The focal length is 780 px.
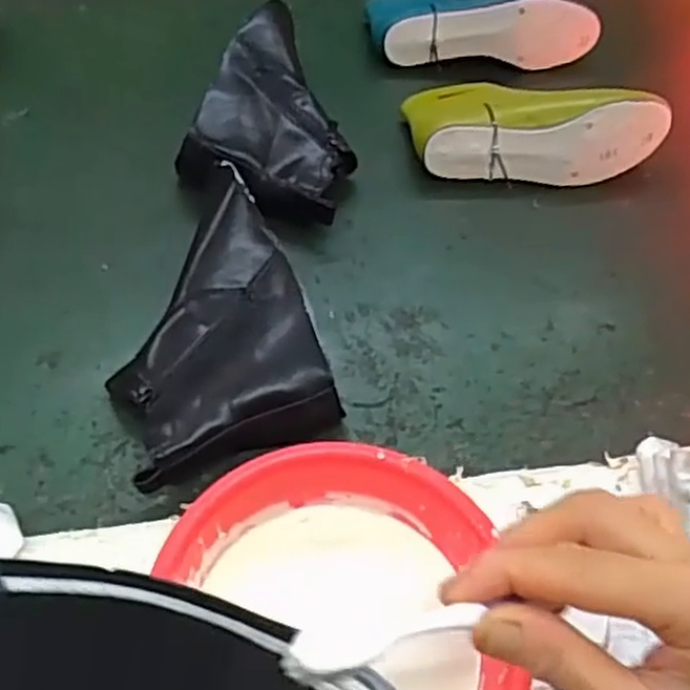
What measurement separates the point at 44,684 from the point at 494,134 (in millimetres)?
622

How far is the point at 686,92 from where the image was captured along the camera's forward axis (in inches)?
39.43

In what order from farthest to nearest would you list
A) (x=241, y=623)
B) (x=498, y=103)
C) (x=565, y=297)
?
1. (x=498, y=103)
2. (x=565, y=297)
3. (x=241, y=623)

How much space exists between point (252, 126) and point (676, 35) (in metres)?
0.684

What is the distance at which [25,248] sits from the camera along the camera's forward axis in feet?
2.239

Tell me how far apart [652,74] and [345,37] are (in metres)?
0.432

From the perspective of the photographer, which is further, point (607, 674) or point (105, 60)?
point (105, 60)

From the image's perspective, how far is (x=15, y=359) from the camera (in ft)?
1.987

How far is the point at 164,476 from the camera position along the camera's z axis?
527 mm

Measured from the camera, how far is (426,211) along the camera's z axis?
73.4 cm

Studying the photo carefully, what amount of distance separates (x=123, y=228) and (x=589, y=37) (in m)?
0.558

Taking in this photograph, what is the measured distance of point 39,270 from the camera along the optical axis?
0.668 m

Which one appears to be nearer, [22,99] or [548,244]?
[548,244]

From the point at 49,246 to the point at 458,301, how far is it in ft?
1.171

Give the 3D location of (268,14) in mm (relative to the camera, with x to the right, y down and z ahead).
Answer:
(-73, -315, 749)

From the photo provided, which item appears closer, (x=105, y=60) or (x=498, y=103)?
(x=498, y=103)

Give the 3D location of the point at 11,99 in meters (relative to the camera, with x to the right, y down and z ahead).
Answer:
(-0.341, -0.251, 0.804)

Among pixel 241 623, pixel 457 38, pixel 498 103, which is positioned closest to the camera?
pixel 241 623

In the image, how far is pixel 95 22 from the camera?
0.897 meters

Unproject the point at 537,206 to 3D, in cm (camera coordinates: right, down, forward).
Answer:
(18.3, -13.2, 74.8)

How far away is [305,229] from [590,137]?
283 mm

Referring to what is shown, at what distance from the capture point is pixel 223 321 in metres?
0.569

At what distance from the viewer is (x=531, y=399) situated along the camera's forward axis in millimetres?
606
